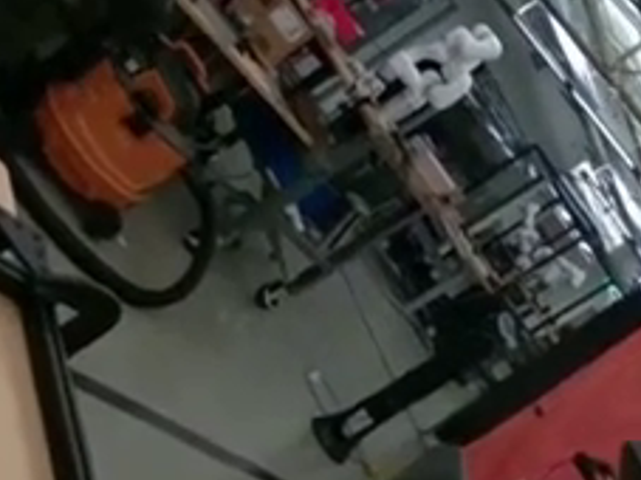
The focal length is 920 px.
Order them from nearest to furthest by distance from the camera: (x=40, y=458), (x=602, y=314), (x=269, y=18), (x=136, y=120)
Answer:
(x=40, y=458) < (x=136, y=120) < (x=269, y=18) < (x=602, y=314)

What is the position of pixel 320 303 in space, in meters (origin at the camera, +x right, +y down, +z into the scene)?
(0.016, 0.360, 5.115)

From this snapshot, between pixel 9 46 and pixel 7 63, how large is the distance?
0.255ft

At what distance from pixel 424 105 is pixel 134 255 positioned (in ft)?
4.403

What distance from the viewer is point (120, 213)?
10.907 feet

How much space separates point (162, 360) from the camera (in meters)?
3.066

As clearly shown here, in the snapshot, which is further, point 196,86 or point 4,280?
point 196,86

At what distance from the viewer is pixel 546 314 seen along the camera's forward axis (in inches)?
198.17

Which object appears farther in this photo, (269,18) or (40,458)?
(269,18)

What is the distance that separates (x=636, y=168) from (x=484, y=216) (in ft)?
3.182

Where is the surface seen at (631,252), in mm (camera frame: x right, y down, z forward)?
(1794, 70, 5084)

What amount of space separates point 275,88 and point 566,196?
205.1 cm

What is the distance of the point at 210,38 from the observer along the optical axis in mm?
3475

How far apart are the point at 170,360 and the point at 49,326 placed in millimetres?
2405

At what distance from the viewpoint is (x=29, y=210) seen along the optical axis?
2925mm

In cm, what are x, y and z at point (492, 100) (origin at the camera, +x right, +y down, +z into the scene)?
(98.9, -78.7, 517.3)

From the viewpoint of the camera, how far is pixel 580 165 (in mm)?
5160

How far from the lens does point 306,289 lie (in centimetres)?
490.6

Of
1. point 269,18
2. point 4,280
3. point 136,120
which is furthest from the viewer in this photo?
point 269,18

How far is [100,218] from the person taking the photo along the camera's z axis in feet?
10.713

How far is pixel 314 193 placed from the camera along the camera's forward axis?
4.211 metres

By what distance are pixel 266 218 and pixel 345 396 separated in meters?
1.008
